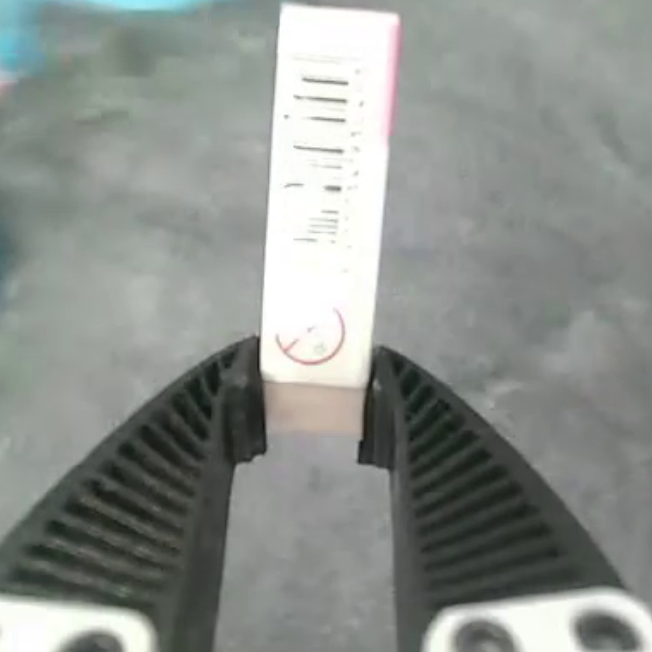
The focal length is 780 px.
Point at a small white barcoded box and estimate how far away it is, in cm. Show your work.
Position in the image: (335, 52)
Edges: (308, 382), (341, 8)
Size in the image = sqrt((341 - 308)^2 + (382 - 8)^2) = 375 px
Actual size: about 5.9 cm
Depth = focal length * actual size / size in the image = 780 * 5.9 / 375 = 12.3 cm
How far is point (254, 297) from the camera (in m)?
0.243
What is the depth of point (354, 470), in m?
0.241
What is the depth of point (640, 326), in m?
0.250
